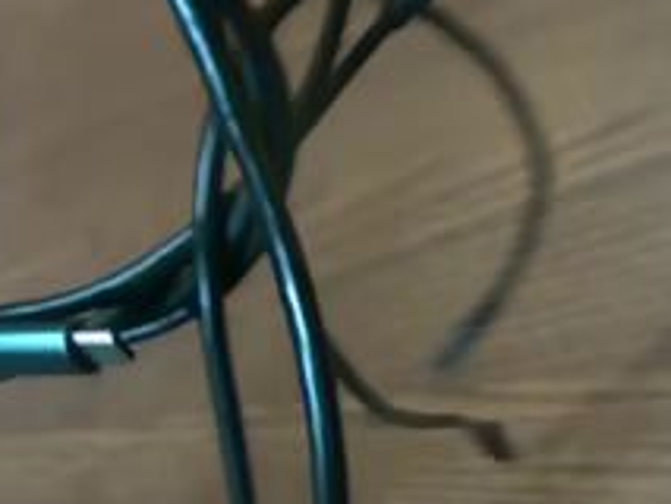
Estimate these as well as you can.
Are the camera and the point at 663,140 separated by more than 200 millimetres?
yes
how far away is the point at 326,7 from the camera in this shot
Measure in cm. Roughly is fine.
61 centimetres
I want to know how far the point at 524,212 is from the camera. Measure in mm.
475 millimetres
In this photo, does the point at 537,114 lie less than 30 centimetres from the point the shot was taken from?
no
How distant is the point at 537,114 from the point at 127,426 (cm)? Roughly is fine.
29 centimetres
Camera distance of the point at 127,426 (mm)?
607 millimetres
